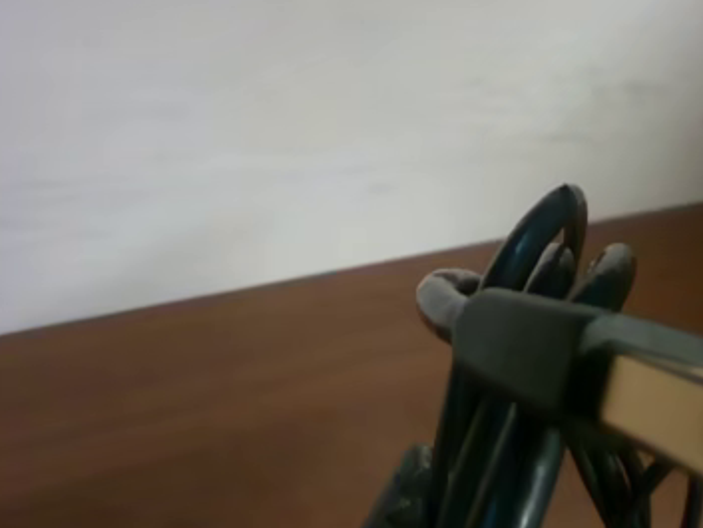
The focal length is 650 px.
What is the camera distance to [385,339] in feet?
1.998

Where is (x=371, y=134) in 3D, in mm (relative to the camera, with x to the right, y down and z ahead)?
(19, -112, 561)

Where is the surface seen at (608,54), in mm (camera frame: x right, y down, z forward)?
(243, -200, 580)

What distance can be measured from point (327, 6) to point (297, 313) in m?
0.279

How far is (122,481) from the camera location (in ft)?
1.646

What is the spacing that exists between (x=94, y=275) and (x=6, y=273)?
0.060m

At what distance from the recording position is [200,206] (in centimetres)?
55.9

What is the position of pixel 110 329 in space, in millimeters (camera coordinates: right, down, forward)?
(-203, 56, 599)

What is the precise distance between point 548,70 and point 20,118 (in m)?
0.417

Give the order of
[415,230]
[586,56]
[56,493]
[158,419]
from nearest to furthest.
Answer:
1. [56,493]
2. [158,419]
3. [586,56]
4. [415,230]

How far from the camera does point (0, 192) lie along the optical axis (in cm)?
49.9

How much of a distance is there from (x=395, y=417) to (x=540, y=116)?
0.315 m

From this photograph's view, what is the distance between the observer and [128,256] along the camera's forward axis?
57.3 cm

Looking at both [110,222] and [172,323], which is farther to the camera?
[172,323]

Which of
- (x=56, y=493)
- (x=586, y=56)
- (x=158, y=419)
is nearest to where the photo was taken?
(x=56, y=493)

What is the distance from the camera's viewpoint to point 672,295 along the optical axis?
26.66 inches

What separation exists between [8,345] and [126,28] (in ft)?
0.952

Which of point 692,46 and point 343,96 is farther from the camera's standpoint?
point 692,46

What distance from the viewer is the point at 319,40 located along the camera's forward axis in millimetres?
488

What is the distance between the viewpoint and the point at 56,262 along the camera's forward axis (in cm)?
55.6

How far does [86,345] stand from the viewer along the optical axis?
1.922 feet

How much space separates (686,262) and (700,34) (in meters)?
0.265
